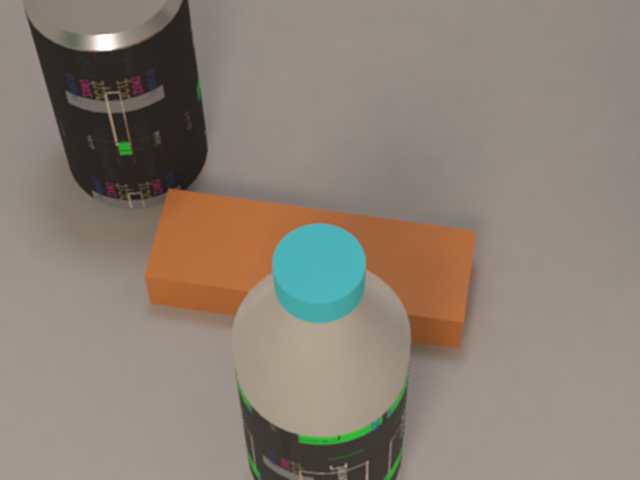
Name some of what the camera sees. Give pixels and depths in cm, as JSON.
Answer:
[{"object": "bottle", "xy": [322, 364], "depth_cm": 47.9}]

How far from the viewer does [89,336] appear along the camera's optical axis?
2.085 ft

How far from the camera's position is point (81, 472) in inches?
23.67

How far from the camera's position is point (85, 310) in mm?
642

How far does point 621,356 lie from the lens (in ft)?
2.054

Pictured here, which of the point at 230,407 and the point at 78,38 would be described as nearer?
the point at 78,38

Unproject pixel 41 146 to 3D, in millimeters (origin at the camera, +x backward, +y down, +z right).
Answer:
(-691, -45, -133)

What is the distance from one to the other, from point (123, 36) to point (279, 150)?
13.7cm

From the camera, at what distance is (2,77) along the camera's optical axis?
0.713 m

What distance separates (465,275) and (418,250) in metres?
0.024

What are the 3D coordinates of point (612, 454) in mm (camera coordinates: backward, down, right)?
(-602, 89, 122)

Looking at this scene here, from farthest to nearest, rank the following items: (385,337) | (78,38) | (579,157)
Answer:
(579,157) > (78,38) > (385,337)

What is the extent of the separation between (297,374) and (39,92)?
0.936 feet

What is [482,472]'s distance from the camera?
59.8 cm

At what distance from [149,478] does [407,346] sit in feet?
0.504

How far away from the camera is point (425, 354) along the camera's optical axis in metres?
0.628

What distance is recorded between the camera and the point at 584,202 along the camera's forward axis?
669mm
